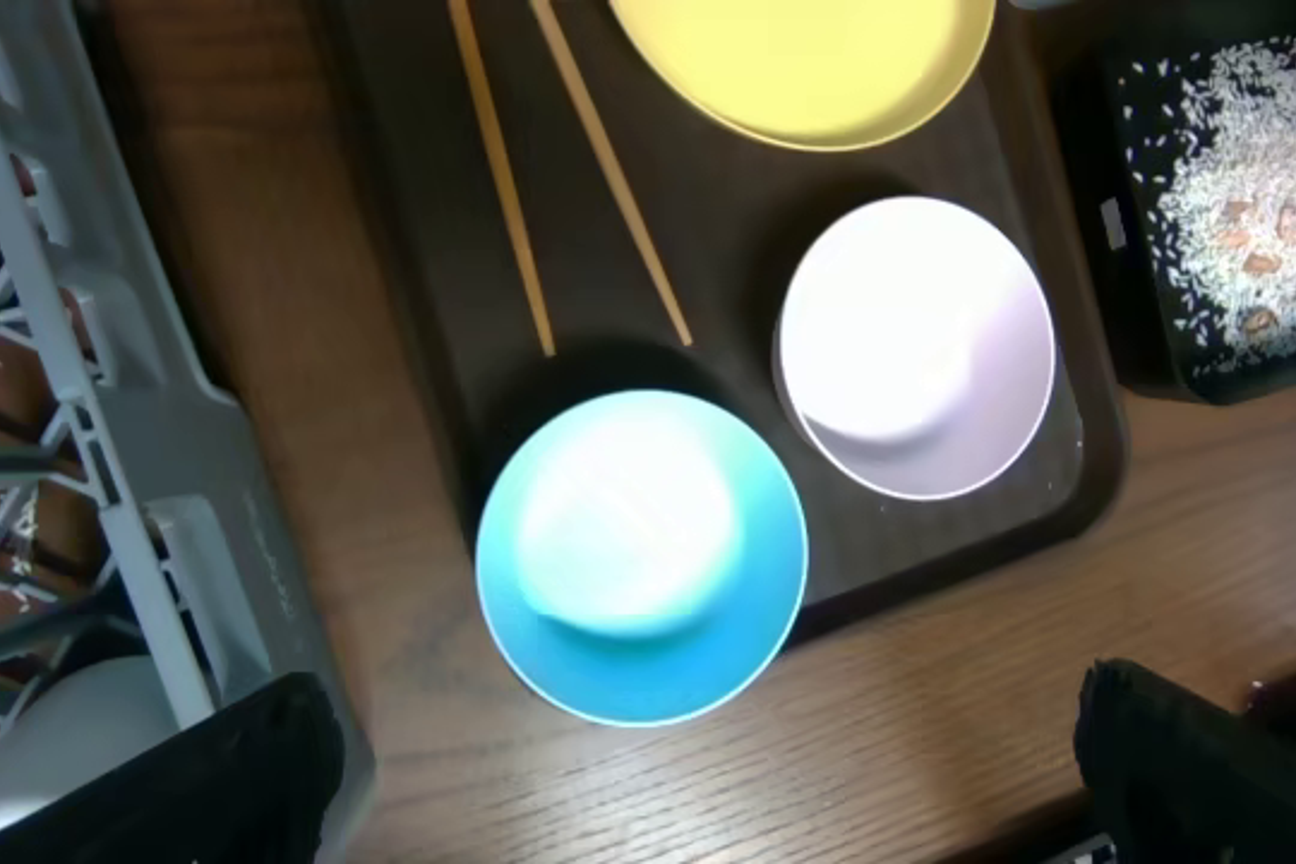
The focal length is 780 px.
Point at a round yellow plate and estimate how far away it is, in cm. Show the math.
Location: (817, 73)
Opposite edges: (661, 75), (968, 75)
Span in pixels = 968 - 661 = 307 px
Actual span ≈ 14.0 cm
Depth = focal length * actual span / span in pixels = 780 * 14.0 / 307 = 35.6 cm
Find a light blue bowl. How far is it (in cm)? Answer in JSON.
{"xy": [639, 529], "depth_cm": 32.3}
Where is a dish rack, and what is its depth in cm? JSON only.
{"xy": [145, 442], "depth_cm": 21.0}
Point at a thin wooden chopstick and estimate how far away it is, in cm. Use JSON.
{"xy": [603, 147], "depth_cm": 32.7}
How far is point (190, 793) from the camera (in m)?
0.068
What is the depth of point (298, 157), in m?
0.302
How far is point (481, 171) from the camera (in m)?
0.315
